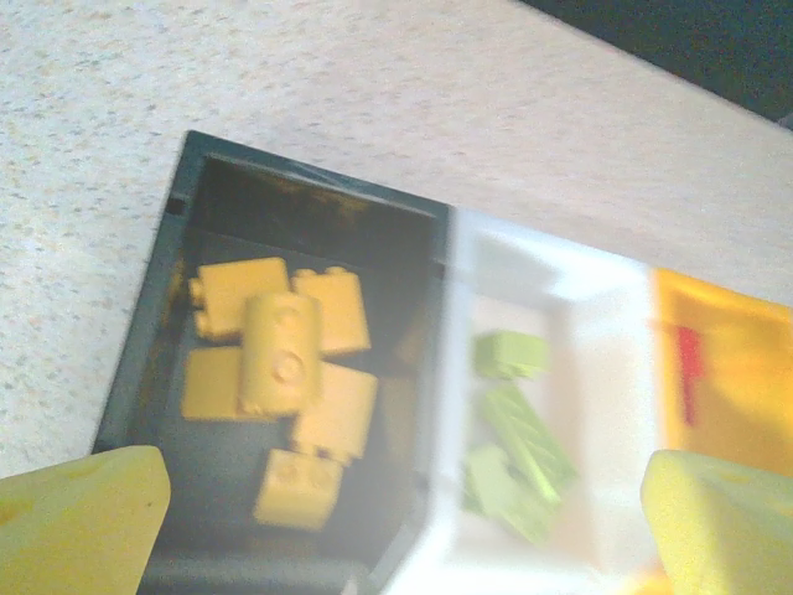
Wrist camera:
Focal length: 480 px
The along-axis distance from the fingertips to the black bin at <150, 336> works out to seven centimetres.
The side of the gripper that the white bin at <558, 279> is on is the right.
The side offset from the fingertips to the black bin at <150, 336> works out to nine centimetres to the left.
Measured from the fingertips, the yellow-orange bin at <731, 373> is thirty-two centimetres away.
